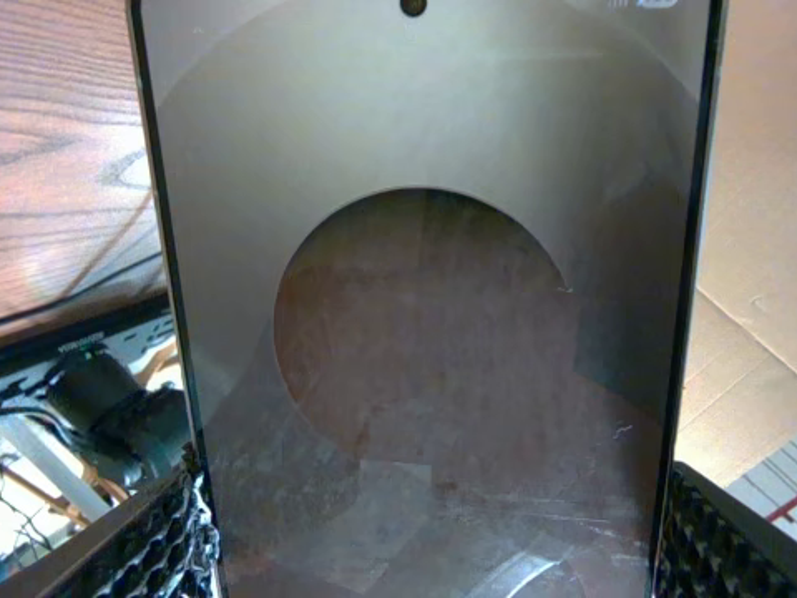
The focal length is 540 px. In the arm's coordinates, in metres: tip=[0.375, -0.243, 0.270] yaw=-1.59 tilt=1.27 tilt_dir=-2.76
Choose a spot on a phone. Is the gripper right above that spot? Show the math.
Phone: pixel (427, 156)
Going straight down, the gripper lands at: (441, 490)
Gap right in the image ≈ 0.041 m, ignoring height (the point only appears left of the landing spot because of the viewpoint)
Gap up in the image ≈ 0.020 m
Image right, in the arm's axes = (cos(yaw), sin(yaw)) = (cos(-1.59), sin(-1.59)) = (-0.019, -1.000)
Image up, in the arm's axes = (-sin(yaw), cos(yaw)) = (1.000, -0.019)
Move = gap right × image right + gap up × image up = 0.041 × (-0.019, -1.000) + 0.020 × (1.000, -0.019) = (0.019, -0.041) m
New position = tip + move = (0.375, -0.243) + (0.019, -0.041) = (0.394, -0.284) m
Length of the move = √(0.019² + (-0.041)²) = 0.045 m
Lined up (within 0.02 m)? 0.045 ≥ 0.02, so no
